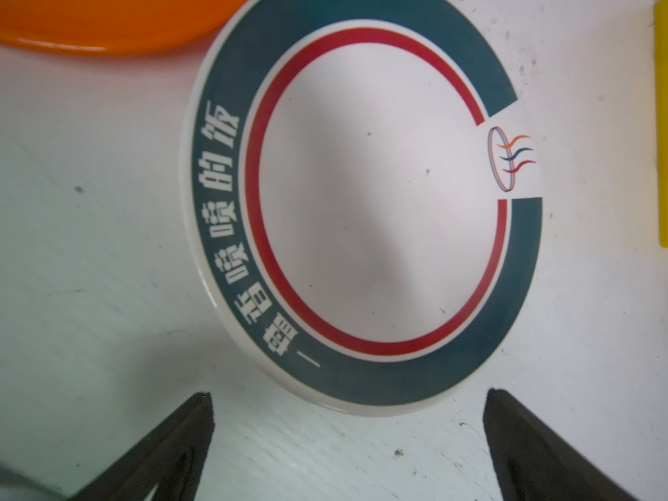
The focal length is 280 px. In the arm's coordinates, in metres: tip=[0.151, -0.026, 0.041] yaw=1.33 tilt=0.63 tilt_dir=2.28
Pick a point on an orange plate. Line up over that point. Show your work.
Orange plate: at (67, 26)
Going straight down, the gripper lands at: (328, 386)
Offset right in the image ≈ -0.081 m
Offset up in the image ≈ 0.111 m
Image right, in the arm's axes = (cos(yaw), sin(yaw)) = (cos(1.33), sin(1.33)) = (0.238, 0.971)
Image up, in the arm's axes = (-sin(yaw), cos(yaw)) = (-0.971, 0.238)
Move = offset right × image right + offset up × image up = -0.081 × (0.238, 0.971) + 0.111 × (-0.971, 0.238) = (-0.127, -0.052) m
New position = tip + move = (0.151, -0.026) + (-0.127, -0.052) = (0.024, -0.078) m
Length of the move = √((-0.127)² + (-0.052)²) = 0.137 m
Lined up before the move (within 0.02 m)? 0.137 ≥ 0.02, so no
